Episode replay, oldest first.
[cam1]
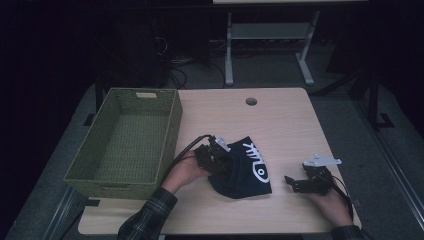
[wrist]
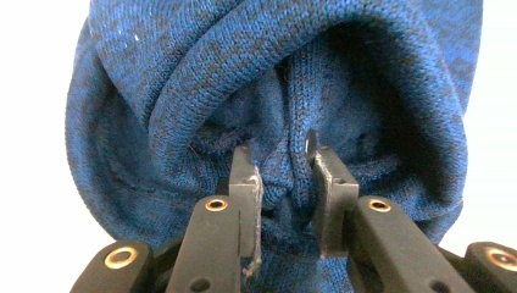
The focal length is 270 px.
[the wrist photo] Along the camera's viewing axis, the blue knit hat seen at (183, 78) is 7.7 cm out.
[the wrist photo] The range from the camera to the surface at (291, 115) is 8.7 cm.
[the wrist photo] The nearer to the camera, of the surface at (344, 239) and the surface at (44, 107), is the surface at (344, 239).
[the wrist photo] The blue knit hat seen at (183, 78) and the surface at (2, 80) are 12.3 cm apart.
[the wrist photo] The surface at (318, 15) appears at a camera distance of 6.8 cm.
